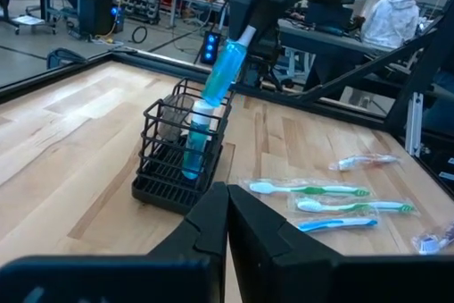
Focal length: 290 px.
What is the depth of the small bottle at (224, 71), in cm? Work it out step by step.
Actual size ~ 8.9 cm
Opposite edges: (208, 102), (249, 26)
Size in pixels = sqrt((249 - 208)**2 + (102 - 26)**2) = 86 px
Depth = focal length * actual size / size in pixels = 290 * 8.9 / 86 = 30.0 cm
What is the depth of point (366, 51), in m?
1.031
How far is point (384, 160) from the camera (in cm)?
56.8
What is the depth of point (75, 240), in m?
0.284
